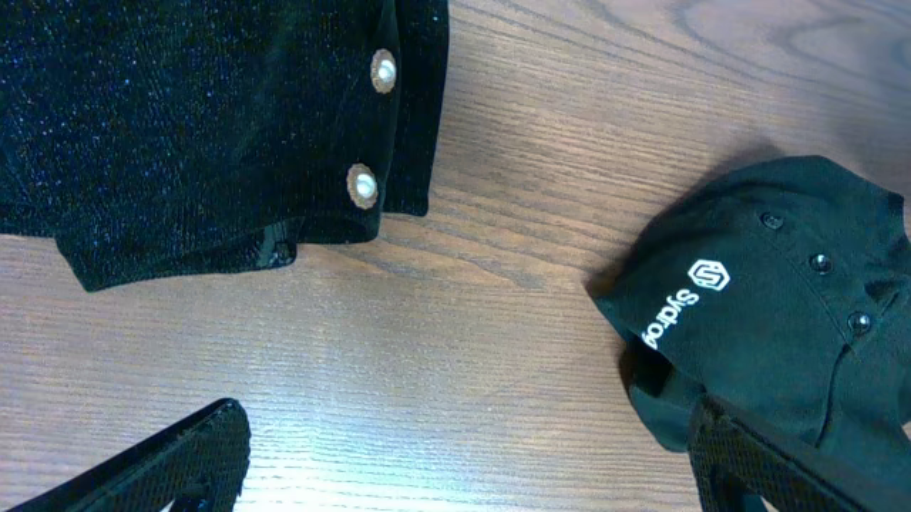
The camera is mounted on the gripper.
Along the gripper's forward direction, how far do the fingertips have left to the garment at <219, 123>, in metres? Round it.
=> 0.18 m
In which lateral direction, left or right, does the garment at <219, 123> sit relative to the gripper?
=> Left
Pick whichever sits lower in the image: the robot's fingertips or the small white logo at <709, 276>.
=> The robot's fingertips
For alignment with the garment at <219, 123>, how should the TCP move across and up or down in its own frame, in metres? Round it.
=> Left by 0.13 m, then up by 0.03 m
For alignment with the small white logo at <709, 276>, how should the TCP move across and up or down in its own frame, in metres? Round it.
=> Right by 0.15 m, then down by 0.06 m
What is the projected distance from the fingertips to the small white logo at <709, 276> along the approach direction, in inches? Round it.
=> 7 in
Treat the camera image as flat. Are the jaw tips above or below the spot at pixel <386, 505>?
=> Above
